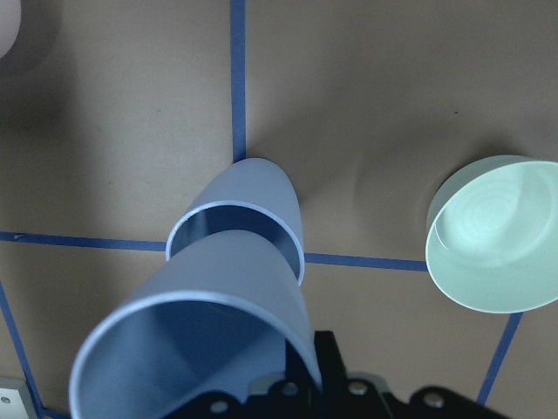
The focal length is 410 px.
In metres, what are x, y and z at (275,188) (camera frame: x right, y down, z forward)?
(-0.004, -0.013, 0.248)

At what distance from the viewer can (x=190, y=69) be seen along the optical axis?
0.928 ft

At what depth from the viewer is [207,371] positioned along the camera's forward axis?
0.606 feet

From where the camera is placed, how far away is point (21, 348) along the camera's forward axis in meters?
0.42

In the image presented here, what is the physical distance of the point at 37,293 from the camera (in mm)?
388

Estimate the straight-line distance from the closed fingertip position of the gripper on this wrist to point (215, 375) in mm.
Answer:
51

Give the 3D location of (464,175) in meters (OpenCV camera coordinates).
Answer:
(0.127, -0.024, 0.280)

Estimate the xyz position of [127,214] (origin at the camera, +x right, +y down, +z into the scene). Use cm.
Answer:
(-12.8, 0.4, 34.0)

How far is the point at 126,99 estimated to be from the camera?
0.30m

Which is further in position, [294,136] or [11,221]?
[11,221]

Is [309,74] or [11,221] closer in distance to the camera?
[309,74]

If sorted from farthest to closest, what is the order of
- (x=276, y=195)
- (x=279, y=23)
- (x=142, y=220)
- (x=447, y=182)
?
1. (x=142, y=220)
2. (x=447, y=182)
3. (x=279, y=23)
4. (x=276, y=195)

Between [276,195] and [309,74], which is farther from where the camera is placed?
[309,74]

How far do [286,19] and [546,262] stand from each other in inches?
10.25

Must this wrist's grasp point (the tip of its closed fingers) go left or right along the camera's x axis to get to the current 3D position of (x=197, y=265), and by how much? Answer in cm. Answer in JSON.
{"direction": "left", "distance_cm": 4.1}

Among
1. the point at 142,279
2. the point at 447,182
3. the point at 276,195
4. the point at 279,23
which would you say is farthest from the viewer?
the point at 142,279

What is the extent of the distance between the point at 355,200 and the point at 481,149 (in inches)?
3.81

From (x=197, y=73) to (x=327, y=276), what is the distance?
0.19 meters

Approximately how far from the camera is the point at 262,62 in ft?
0.91

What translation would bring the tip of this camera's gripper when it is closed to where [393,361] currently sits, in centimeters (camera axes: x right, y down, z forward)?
(9.7, 8.9, 23.1)

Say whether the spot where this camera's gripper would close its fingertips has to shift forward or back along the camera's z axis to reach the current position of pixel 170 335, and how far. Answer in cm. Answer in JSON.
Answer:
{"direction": "forward", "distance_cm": 2.5}

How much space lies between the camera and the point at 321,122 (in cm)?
29.2

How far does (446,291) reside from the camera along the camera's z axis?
0.966 feet

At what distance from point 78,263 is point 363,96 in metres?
0.29

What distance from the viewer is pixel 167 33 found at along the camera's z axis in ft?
0.90

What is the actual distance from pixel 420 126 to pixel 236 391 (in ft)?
0.70

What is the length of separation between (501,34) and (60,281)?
40.9cm
